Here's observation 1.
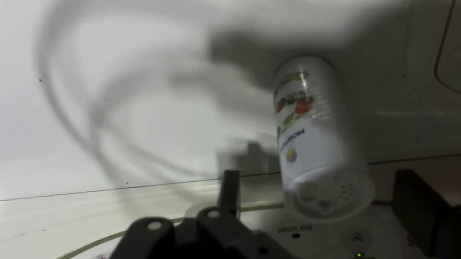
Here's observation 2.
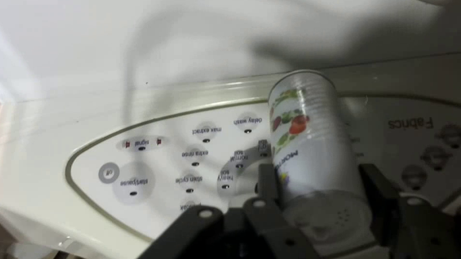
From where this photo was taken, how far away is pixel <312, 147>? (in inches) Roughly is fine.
about 6 inches
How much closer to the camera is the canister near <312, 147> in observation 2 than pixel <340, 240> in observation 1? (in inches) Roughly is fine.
3 inches
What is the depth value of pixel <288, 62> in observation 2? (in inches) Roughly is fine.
about 12 inches
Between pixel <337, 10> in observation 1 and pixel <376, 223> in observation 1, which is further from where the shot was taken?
pixel <376, 223> in observation 1
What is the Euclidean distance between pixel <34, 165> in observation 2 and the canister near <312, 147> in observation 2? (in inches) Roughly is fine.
about 11 inches
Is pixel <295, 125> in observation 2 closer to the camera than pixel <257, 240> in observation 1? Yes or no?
no
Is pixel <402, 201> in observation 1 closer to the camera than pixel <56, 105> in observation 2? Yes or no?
yes
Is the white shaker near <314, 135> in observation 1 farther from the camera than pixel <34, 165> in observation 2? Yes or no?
no
